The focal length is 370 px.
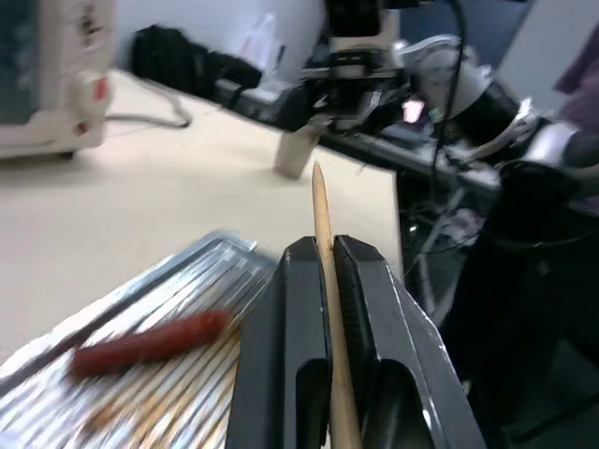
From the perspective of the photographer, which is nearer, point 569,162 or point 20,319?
point 20,319

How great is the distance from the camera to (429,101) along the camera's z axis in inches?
13.27

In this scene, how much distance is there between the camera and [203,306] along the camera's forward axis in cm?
25.8

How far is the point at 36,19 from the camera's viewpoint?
0.289 meters

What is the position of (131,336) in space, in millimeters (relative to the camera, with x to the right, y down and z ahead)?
(-92, 63, 207)

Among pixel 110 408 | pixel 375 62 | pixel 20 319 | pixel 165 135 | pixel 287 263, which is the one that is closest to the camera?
pixel 287 263

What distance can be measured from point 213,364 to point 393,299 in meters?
0.179

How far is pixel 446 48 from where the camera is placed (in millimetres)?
313

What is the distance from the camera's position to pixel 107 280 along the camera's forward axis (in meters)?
0.257

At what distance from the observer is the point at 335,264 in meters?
0.092

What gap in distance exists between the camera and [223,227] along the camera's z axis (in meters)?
0.376

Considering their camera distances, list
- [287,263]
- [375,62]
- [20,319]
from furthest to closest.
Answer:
[375,62] → [20,319] → [287,263]

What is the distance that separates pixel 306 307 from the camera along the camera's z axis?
0.066 m

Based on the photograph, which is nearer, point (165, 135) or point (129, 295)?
point (129, 295)

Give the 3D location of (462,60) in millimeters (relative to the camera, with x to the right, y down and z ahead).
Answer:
(145, -143, 314)

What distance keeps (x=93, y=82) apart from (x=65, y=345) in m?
0.258

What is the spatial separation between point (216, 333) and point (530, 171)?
333 mm

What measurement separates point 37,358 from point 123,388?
0.154ft

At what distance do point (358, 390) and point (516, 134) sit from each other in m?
0.372

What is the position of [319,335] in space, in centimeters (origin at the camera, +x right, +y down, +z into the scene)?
(0.4, 1.8, 6.2)

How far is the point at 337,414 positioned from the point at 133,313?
0.200 metres

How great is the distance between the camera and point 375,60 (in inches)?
10.31

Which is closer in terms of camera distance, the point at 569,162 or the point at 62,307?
the point at 62,307
